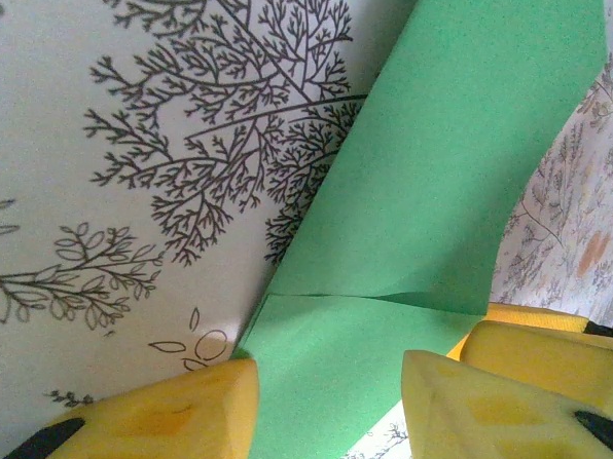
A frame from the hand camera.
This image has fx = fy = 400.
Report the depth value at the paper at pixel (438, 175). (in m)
0.106 m.
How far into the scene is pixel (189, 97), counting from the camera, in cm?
6.3 cm.
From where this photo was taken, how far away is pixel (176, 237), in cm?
7.0 cm.
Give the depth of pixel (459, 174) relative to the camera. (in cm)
11.2 cm.
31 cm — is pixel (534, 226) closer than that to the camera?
Yep.
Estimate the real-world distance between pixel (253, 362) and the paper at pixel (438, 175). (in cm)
6.7 cm.
